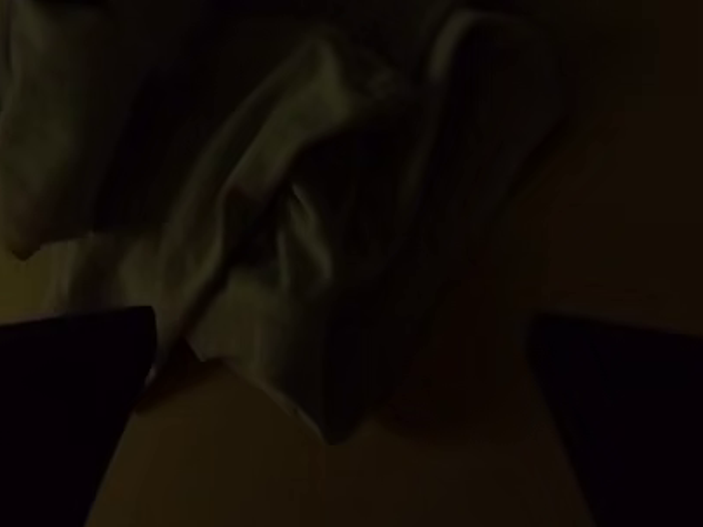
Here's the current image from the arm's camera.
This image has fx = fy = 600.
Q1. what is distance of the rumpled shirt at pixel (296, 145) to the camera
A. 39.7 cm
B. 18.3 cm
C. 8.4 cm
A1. B. 18.3 cm

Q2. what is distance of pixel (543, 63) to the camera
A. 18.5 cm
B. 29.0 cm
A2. A. 18.5 cm

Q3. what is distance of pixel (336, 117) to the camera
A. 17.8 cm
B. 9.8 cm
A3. A. 17.8 cm

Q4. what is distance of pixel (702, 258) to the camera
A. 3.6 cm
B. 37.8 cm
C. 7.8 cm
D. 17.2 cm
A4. D. 17.2 cm

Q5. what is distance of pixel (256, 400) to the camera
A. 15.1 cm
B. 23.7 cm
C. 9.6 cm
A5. B. 23.7 cm

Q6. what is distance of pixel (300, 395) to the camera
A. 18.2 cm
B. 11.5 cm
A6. A. 18.2 cm

